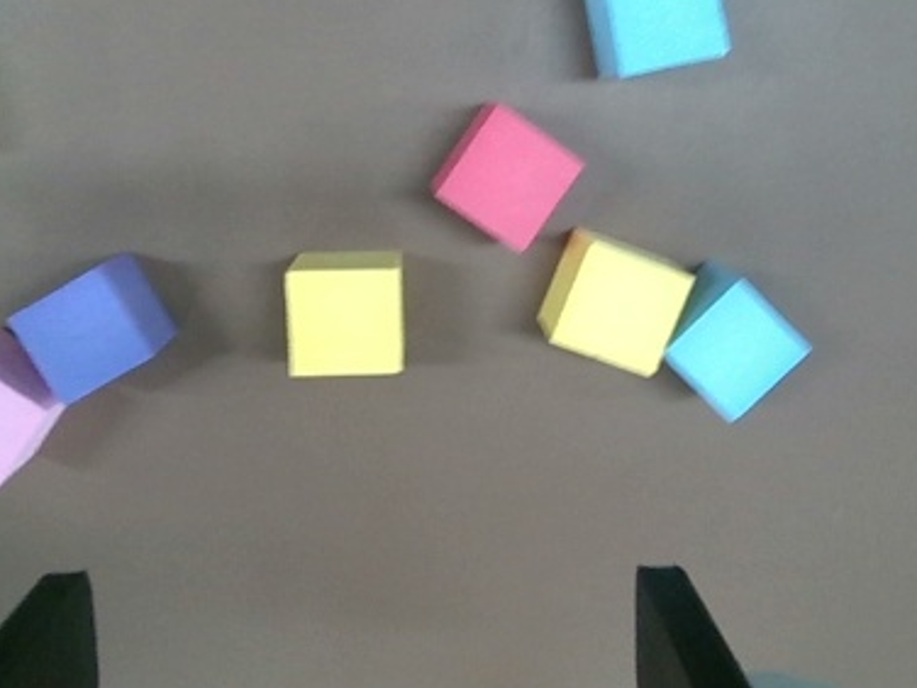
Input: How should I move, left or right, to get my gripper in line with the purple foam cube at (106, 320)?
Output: left
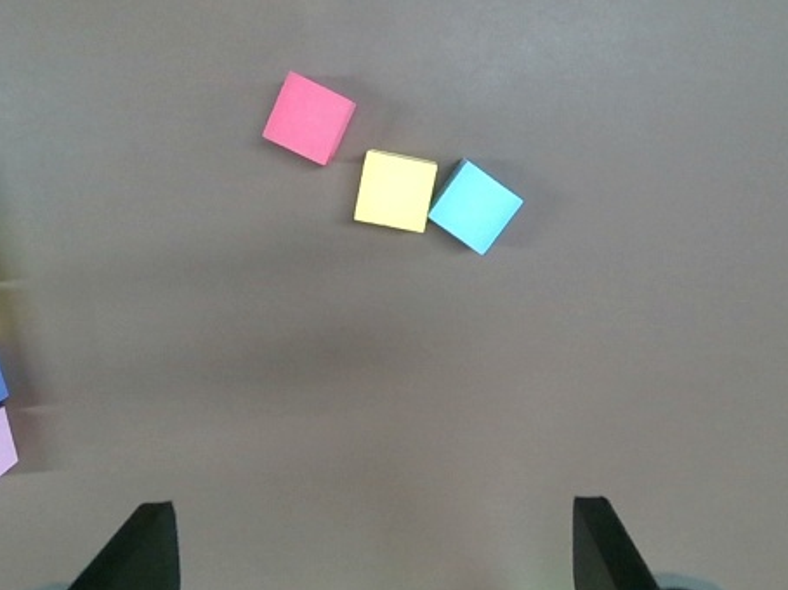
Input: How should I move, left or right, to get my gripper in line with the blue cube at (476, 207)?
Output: right
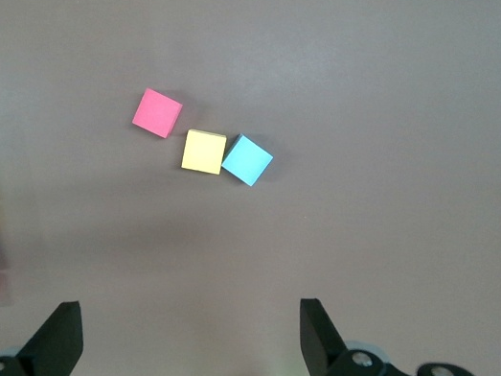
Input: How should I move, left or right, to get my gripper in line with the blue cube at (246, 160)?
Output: right
